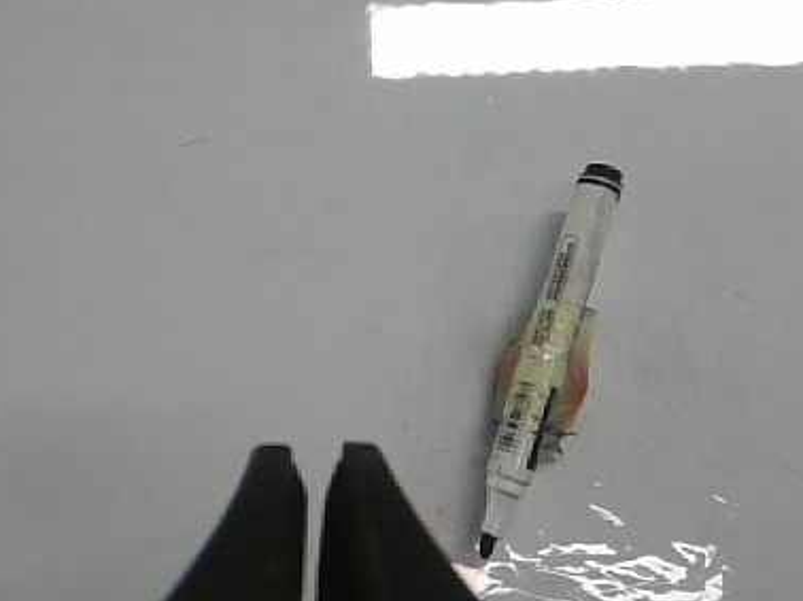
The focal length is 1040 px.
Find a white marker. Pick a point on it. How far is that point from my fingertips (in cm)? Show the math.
Where the fingertips would meet: pixel (312, 520), depth ≈ 11.6 cm
White marker: pixel (549, 340), depth ≈ 34.6 cm
Forward = object depth - fingertip depth = 34.6 - 11.6 = 23.0 cm
Right of the fingertips ≈ 7.8 cm
Down from the fingertips ≈ 0.6 cm
Total distance = √(forward² + right² + down²) = √(23.0² + 7.8² + 0.6²) = 24.3 cm
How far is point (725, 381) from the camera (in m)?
0.37
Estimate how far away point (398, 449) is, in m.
0.36
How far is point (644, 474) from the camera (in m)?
0.36
